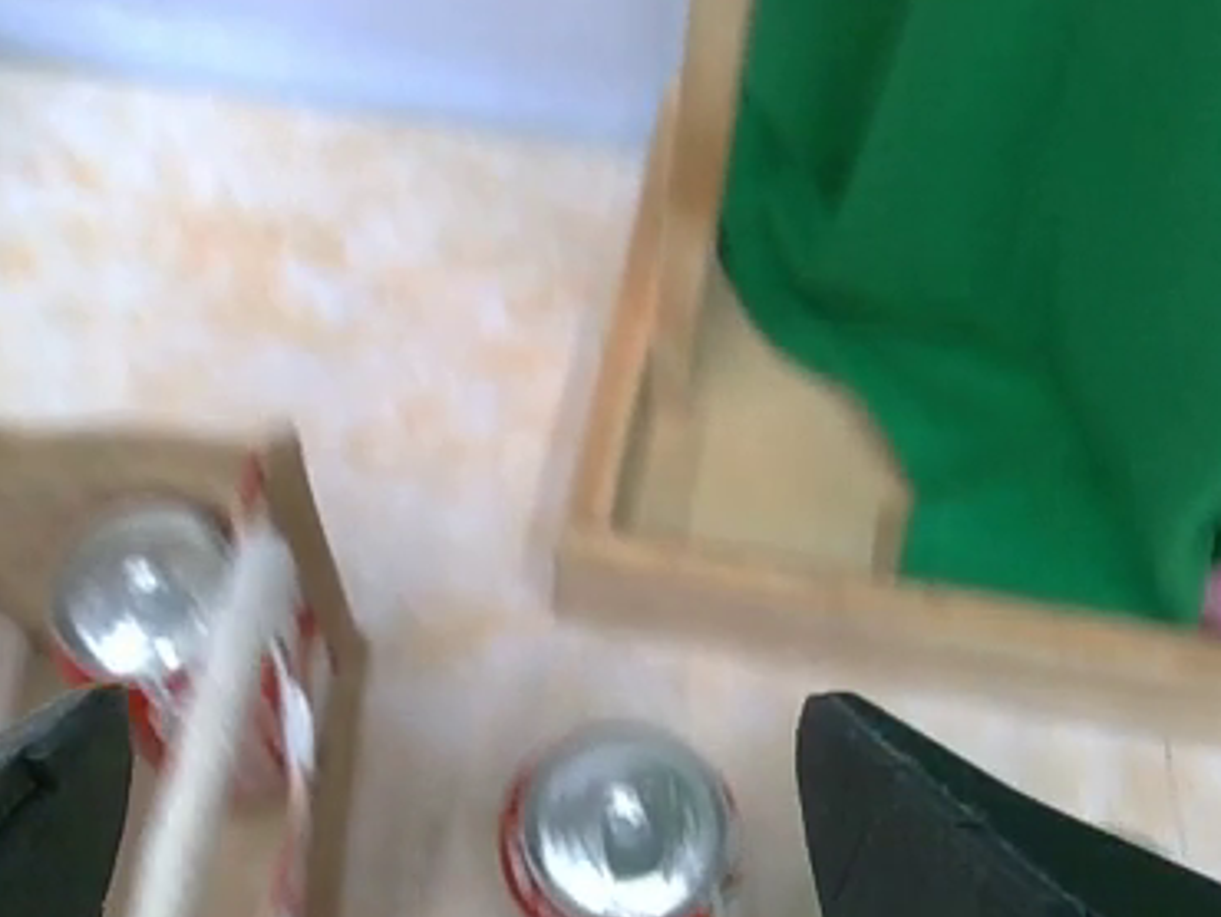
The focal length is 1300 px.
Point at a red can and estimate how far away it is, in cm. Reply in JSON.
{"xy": [615, 846], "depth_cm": 32.6}
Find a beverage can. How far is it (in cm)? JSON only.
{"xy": [143, 595], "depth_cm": 36.2}
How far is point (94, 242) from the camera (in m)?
0.575
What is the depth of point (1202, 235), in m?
0.320
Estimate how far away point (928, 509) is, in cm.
46.5
